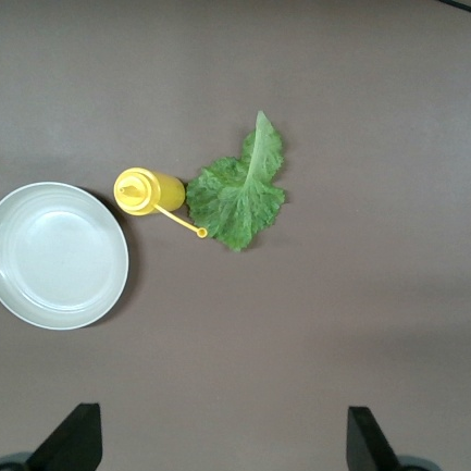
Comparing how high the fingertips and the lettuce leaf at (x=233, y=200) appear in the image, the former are lower.
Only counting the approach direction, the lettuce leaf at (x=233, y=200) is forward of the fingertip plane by 15.5 in.
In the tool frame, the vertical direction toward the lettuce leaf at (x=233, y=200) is up.
